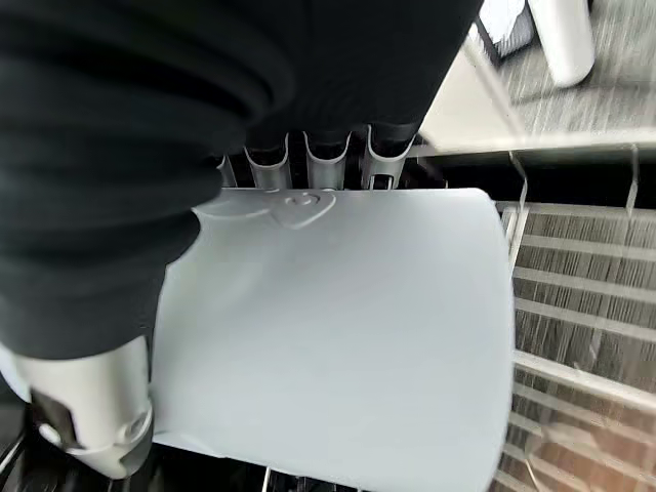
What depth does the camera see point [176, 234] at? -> 6.4 cm
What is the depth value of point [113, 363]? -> 6.9 cm
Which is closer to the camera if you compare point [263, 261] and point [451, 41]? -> Point [451, 41]
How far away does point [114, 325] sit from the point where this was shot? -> 6.6 cm
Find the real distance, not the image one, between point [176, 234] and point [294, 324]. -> 4.0 cm
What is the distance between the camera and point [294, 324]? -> 8.8 cm
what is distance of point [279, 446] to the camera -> 8.8 cm
